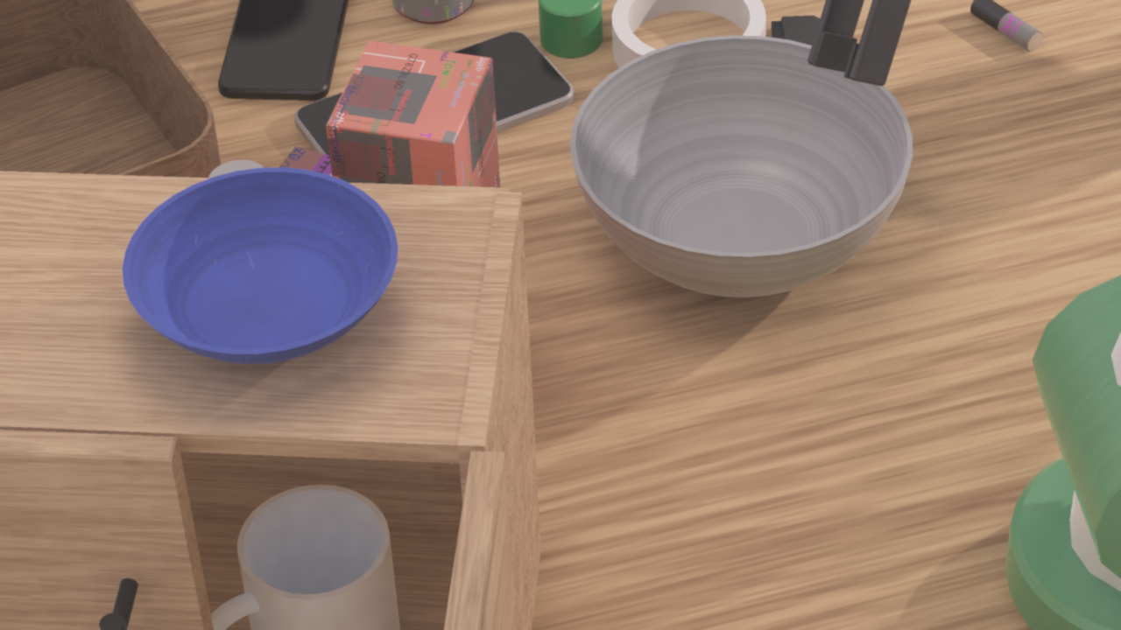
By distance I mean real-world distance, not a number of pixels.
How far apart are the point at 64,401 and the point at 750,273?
44.7 cm

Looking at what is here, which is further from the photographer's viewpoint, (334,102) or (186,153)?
(334,102)

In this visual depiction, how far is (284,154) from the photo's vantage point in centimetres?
162.6

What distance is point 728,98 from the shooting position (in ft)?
5.218

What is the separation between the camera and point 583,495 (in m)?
1.418

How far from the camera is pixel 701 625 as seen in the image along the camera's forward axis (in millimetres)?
1352

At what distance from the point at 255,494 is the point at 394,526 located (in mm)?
73

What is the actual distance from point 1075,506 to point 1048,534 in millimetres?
26

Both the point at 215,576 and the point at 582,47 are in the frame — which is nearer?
the point at 215,576

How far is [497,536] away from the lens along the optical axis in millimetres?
1094

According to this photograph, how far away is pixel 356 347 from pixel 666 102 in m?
0.475

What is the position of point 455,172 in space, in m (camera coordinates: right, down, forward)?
(-0.052, -0.071, 1.344)

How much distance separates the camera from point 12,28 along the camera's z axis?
1.649 meters

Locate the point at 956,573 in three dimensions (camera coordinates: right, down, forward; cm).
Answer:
(20.2, 13.2, 137.2)

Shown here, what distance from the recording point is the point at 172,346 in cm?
115.9

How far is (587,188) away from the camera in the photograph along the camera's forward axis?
4.864 ft

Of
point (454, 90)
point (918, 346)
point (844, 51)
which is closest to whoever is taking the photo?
point (844, 51)
